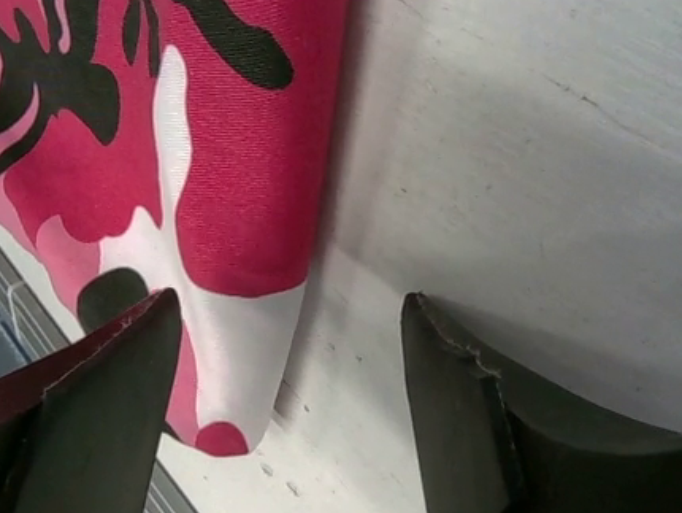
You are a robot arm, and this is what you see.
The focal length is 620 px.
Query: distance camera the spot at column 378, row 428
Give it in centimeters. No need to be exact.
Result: 18cm
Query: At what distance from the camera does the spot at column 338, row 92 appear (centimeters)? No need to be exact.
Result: 14cm
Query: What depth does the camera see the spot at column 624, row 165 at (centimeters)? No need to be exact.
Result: 10cm
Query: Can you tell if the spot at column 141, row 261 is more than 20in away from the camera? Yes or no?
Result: no
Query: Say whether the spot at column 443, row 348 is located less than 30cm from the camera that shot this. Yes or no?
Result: yes
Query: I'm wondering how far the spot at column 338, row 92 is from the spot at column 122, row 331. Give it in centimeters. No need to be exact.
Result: 7cm
